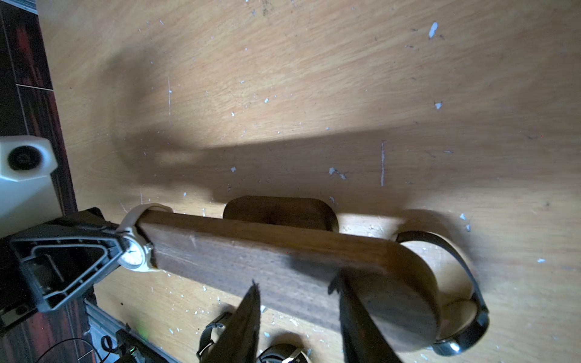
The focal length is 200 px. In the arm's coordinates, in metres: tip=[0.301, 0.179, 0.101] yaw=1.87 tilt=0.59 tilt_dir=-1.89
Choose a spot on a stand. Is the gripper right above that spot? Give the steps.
Stand: at (282, 251)
Spot straight below the gripper: (302, 286)
Error right in the image ≈ -0.010 m
Error up in the image ≈ 0.017 m
Image right, in the arm's axes = (cos(yaw), sin(yaw)) = (cos(1.87), sin(1.87)) = (-0.295, 0.956)
Image up, in the arm's axes = (-sin(yaw), cos(yaw)) = (-0.956, -0.295)
Move = error right × image right + error up × image up = -0.010 × (-0.295, 0.956) + 0.017 × (-0.956, -0.295) = (-0.013, -0.015) m
Goal = tip + move = (0.301, 0.179) + (-0.013, -0.015) = (0.288, 0.164) m
Distance to move = √((-0.013)² + (-0.015)²) = 0.01985 m
Lined up (within 0.02 m)? 0.01985 < 0.02, so yes
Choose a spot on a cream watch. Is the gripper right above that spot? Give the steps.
Cream watch: at (135, 251)
Spot straight below the gripper: (302, 286)
Error right in the image ≈ -0.152 m
Error up in the image ≈ -0.016 m (as if seen from straight overhead; perspective puts the point's pixel above the landing spot)
Image right, in the arm's axes = (cos(yaw), sin(yaw)) = (cos(1.87), sin(1.87)) = (-0.295, 0.956)
Image up, in the arm's axes = (-sin(yaw), cos(yaw)) = (-0.956, -0.295)
Move = error right × image right + error up × image up = -0.152 × (-0.295, 0.956) + (-0.016) × (-0.956, -0.295) = (0.060, -0.141) m
Goal = tip + move = (0.301, 0.179) + (0.060, -0.141) = (0.361, 0.038) m
Distance to move = √(0.060² + (-0.141)²) = 0.153 m
Lined up (within 0.02 m)? 0.153 ≥ 0.02, so no
